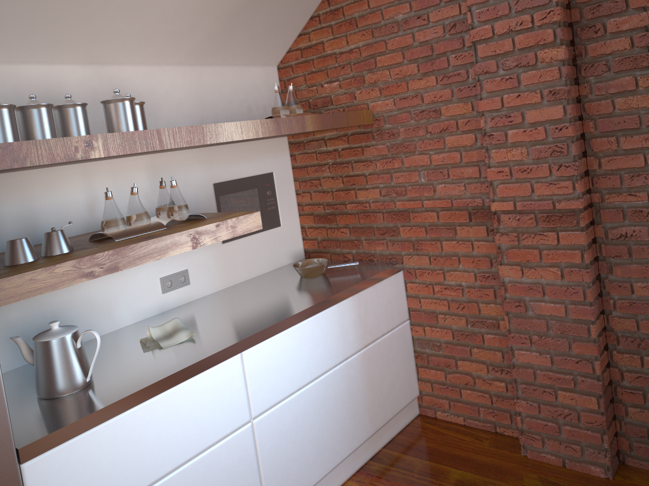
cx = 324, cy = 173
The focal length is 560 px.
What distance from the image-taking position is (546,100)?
90.6 inches

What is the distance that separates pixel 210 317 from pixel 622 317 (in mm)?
1782

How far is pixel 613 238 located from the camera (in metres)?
2.34

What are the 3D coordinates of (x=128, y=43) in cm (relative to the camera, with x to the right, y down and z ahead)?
(-89, -59, 255)

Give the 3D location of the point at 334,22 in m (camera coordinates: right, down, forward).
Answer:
(0.05, -0.84, 3.12)

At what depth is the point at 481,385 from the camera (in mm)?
2830

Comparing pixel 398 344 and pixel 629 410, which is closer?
pixel 629 410

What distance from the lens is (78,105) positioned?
203cm

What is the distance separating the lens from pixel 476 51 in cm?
247

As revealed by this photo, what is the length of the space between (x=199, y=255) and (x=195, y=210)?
238mm

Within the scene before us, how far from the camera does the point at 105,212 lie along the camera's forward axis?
210 cm

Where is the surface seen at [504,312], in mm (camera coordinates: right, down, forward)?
(828, 641, 2560)

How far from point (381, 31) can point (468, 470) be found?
216cm

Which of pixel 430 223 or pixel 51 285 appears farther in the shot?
pixel 430 223

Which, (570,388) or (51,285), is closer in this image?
(51,285)

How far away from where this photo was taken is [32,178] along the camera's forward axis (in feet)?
7.51

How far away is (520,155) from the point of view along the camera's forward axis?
7.87 ft

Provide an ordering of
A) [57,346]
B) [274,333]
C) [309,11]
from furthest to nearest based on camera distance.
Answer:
[309,11]
[274,333]
[57,346]

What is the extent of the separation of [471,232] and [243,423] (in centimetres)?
138

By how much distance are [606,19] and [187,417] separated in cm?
221

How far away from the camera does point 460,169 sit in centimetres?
274

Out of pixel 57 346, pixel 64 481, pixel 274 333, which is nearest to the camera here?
pixel 64 481

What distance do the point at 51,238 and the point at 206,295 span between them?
1.13 meters
